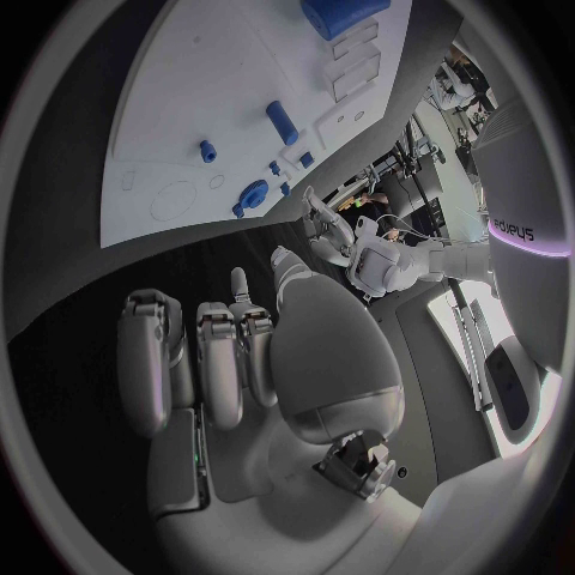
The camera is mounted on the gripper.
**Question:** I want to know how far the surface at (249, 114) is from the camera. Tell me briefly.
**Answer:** The surface at (249, 114) sits 11.5 centimetres from the camera.

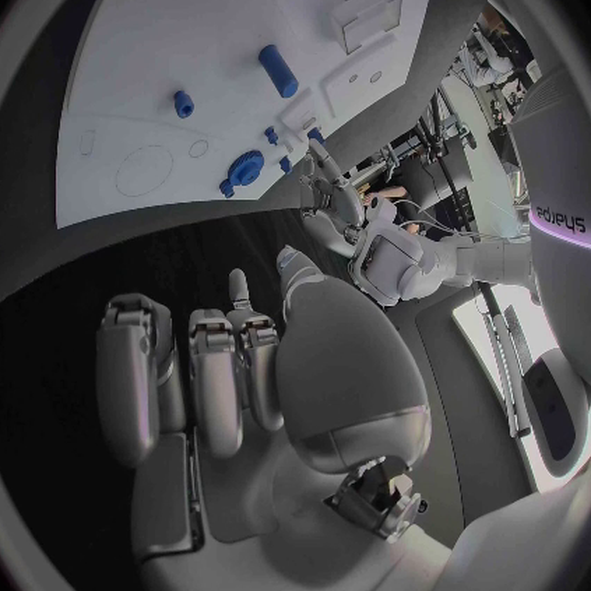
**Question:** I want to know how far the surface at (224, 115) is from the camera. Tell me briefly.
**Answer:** The surface at (224, 115) sits 13.9 centimetres from the camera.

